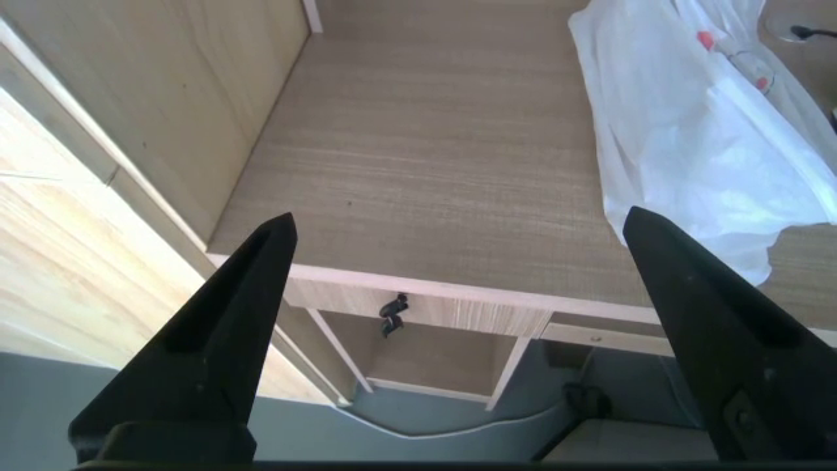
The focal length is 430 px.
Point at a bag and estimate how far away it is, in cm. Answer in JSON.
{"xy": [693, 144], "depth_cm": 27.3}
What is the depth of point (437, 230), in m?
0.374
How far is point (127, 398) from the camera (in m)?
0.070
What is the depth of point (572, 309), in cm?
35.0
